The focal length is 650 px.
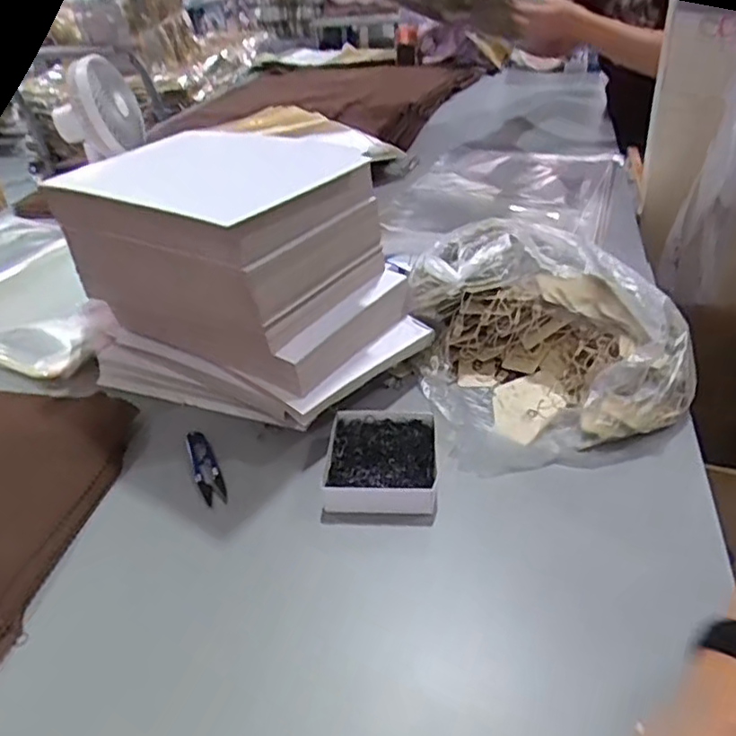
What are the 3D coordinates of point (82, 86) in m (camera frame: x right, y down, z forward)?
(-0.428, -0.421, 0.973)

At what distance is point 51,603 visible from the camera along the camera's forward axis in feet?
1.652

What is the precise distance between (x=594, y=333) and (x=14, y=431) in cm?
58.9

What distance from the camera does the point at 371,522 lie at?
548 mm

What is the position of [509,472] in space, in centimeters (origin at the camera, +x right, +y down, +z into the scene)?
(12.9, 9.6, 59.4)

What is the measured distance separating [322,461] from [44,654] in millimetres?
258

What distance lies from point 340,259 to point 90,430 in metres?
0.316

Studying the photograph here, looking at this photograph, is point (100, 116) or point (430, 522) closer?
point (430, 522)

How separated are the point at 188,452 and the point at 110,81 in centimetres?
69.0

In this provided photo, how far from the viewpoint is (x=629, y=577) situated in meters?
0.518

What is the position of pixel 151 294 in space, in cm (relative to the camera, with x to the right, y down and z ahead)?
(-21.6, -7.3, 64.9)

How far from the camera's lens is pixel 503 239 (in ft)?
2.289

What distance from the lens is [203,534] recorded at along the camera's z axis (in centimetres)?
55.5

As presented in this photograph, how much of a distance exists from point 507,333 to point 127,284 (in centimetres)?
40.0

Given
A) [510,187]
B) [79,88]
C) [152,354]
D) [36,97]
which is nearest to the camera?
[152,354]

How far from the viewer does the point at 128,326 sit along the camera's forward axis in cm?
71.6

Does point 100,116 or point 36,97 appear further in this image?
point 36,97

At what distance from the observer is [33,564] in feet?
1.737

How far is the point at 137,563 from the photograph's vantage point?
0.534 meters

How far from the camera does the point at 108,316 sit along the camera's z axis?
2.399 feet

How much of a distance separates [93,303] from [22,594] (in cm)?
33.2

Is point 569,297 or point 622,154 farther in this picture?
point 622,154

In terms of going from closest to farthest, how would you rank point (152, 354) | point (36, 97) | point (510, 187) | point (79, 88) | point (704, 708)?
point (704, 708)
point (152, 354)
point (79, 88)
point (510, 187)
point (36, 97)
